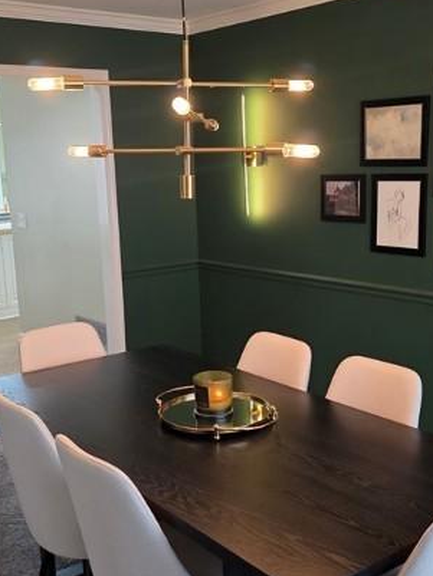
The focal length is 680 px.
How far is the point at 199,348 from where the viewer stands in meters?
5.02

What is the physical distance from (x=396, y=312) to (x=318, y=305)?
0.57 meters

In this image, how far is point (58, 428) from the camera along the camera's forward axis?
2280 millimetres

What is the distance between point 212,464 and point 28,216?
4.12 metres

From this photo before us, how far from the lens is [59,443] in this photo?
1.78 m

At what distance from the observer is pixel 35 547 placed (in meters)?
2.94

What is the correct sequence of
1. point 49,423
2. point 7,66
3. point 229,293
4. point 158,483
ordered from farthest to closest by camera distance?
point 229,293
point 7,66
point 49,423
point 158,483

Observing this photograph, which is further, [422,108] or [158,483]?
[422,108]

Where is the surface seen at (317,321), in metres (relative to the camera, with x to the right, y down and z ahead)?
(0.60, 0.20, 4.09)

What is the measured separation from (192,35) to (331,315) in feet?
7.03

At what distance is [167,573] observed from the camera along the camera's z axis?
1.72m

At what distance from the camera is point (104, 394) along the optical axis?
2.60 metres

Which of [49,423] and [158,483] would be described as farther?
[49,423]

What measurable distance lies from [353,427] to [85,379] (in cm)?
114

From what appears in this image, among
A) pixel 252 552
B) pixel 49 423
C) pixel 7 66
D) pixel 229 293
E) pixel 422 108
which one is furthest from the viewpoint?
pixel 229 293

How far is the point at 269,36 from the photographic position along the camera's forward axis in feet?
13.5

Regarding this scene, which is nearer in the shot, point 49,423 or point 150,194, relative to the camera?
point 49,423

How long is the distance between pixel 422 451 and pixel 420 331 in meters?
1.59

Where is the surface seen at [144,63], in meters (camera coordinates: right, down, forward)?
(-0.47, -1.47, 4.53)

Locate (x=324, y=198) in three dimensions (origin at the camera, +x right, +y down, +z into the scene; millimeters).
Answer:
(615, -506, 3906)

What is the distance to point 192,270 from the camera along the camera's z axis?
4912 mm

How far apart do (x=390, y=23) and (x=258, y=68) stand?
984 mm

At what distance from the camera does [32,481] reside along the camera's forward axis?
2136mm
